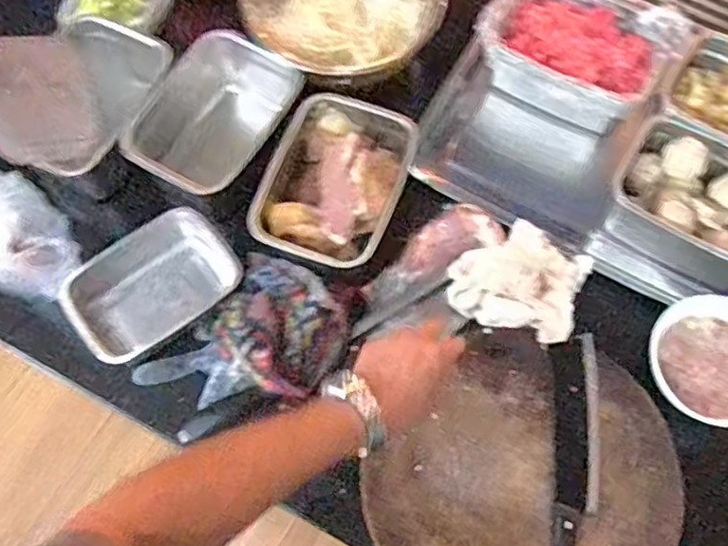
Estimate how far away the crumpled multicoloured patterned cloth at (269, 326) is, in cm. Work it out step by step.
Endpoints: (227, 298), (337, 369)
Actual size ≈ 14.9 cm
Size in pixels = sqrt((337 - 227)^2 + (369 - 298)^2) = 131 px
Focal length ≈ 650 px
Depth = focal length * actual size / size in pixels = 650 * 14.9 / 131 = 73.9 cm
